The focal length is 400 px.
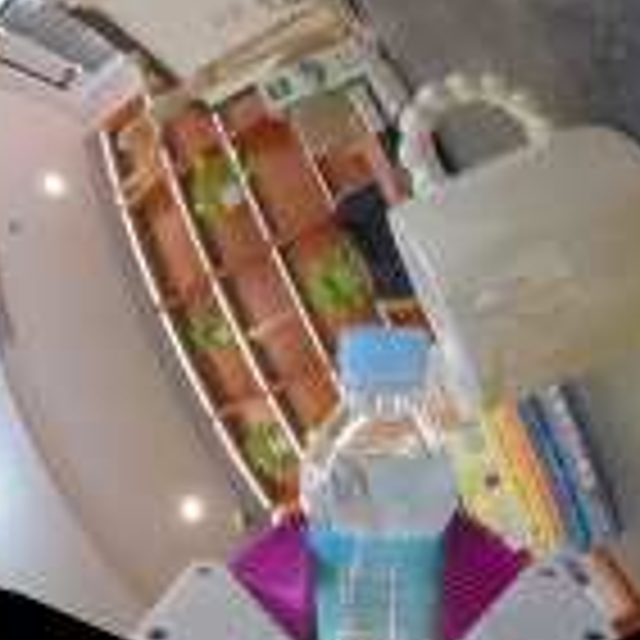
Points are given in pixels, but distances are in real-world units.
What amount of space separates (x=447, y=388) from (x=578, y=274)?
0.980 feet

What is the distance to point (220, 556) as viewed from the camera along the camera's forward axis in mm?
2125

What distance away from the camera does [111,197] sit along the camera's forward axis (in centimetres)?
256.2

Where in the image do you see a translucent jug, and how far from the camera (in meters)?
(556, 251), 0.090 meters

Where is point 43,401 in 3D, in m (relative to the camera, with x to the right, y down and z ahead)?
(-1.383, 0.359, 1.548)

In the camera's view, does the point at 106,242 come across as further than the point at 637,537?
Yes

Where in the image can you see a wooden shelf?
(251, 206)

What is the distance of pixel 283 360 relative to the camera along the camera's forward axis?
266.3 cm

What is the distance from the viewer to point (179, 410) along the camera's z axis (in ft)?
8.35

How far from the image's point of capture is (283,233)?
2.52 meters

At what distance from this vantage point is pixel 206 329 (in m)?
2.51

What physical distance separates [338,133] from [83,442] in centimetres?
182.0

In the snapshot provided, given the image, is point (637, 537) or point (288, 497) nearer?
point (637, 537)

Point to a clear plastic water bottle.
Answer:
(388, 515)

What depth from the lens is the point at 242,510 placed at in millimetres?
2612

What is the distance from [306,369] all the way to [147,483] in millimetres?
1226

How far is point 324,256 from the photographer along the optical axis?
2347 mm

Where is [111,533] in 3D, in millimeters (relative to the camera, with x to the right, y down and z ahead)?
(-1084, 1012, 1545)

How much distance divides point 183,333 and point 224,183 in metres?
1.05

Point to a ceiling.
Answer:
(2, 274)

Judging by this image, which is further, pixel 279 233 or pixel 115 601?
pixel 279 233
